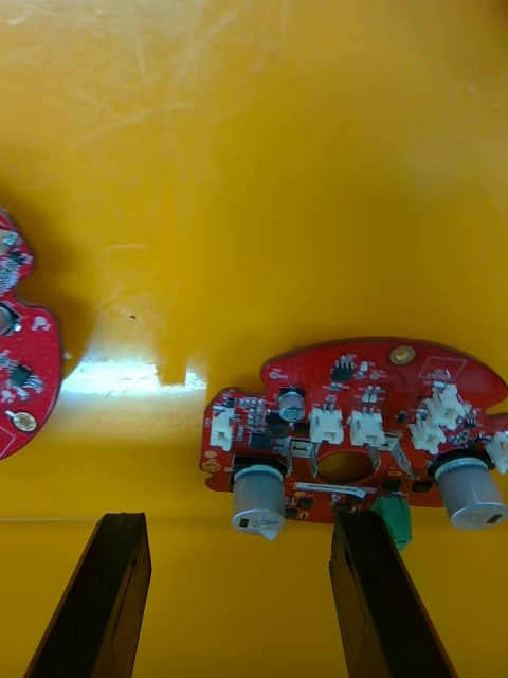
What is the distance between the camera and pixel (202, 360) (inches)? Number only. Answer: 5
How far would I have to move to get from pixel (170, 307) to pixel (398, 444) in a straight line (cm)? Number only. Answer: 8
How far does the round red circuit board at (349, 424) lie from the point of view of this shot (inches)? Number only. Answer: 5
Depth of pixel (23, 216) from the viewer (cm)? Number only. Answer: 10
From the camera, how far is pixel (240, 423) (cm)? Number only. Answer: 12
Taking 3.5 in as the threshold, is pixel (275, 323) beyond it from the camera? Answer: yes
